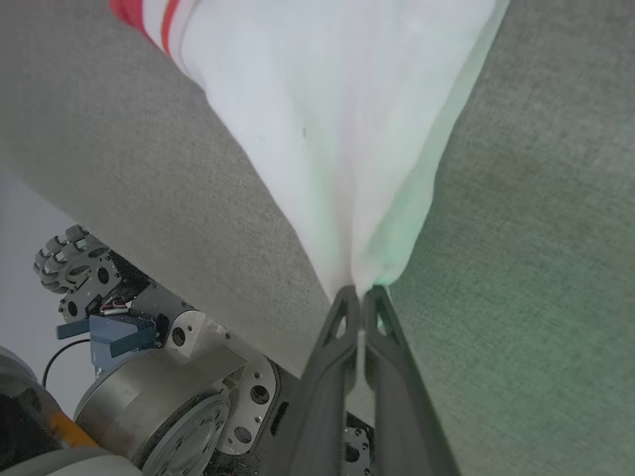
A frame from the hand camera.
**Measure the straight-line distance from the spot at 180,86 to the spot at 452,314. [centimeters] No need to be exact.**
about 13 centimeters

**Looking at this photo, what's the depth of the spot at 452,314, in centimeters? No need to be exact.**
about 10 centimeters

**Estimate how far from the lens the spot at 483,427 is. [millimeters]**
about 105 millimeters

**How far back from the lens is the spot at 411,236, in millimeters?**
about 97 millimeters

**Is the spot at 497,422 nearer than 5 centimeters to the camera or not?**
no

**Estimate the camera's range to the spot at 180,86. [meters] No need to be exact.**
about 0.13 meters

